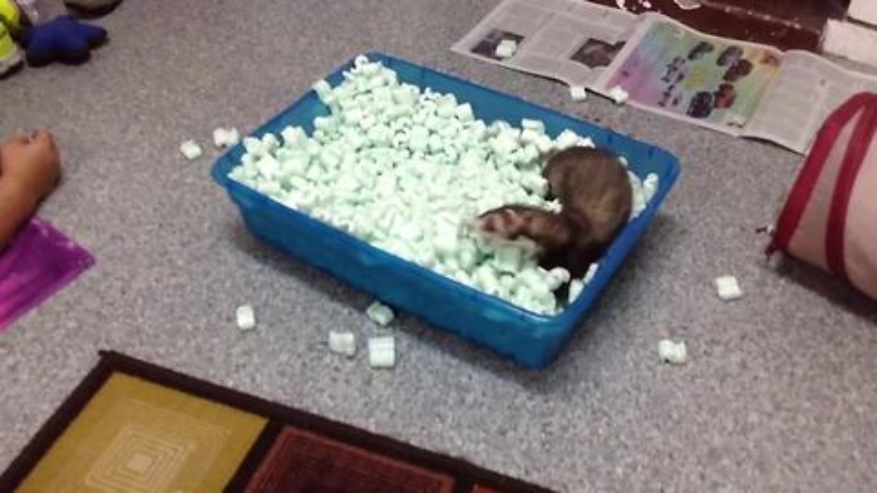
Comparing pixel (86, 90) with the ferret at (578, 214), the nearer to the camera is the ferret at (578, 214).
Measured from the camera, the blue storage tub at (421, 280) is 5.8 feet away.
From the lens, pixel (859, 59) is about 7.8 feet away.
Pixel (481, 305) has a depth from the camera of 5.7 feet.
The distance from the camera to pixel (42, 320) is 6.1 feet.
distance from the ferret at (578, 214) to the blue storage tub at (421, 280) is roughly 0.7 feet
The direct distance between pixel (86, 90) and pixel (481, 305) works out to 2.8 feet.
